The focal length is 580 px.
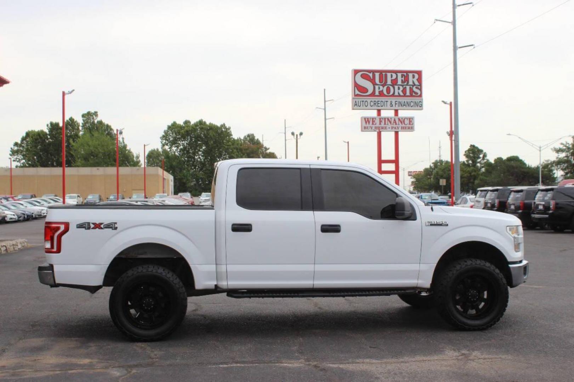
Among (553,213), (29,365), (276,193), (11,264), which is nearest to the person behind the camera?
(29,365)

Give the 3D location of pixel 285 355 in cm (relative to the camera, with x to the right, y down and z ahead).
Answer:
(-1, 168, 596)

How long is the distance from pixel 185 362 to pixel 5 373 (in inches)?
64.2

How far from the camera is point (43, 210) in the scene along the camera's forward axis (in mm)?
46281

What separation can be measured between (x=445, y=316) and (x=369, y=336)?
0.94m

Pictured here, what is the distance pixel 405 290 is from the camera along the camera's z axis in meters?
6.80

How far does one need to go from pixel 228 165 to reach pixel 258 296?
5.13 ft

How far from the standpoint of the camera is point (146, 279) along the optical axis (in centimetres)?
643

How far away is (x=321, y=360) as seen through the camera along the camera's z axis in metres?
5.77

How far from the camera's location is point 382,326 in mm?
7289

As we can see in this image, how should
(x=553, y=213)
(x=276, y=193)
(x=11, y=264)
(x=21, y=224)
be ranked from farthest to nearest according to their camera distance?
1. (x=21, y=224)
2. (x=553, y=213)
3. (x=11, y=264)
4. (x=276, y=193)

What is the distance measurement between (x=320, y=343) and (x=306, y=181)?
6.04 ft

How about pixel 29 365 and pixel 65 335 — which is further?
pixel 65 335

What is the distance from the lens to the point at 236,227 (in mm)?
6516

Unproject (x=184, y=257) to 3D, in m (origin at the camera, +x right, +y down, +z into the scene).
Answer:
(-1.14, 0.74, 6.47)

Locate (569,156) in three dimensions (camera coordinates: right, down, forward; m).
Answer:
(32.95, -4.03, 68.19)

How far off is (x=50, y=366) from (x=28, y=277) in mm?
6781

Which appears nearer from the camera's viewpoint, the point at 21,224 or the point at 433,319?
the point at 433,319

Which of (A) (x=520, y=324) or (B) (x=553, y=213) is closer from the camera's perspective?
(A) (x=520, y=324)

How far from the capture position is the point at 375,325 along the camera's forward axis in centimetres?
738

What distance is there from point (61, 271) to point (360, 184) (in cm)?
352

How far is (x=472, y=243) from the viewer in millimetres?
7062

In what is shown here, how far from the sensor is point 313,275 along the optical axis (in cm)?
659
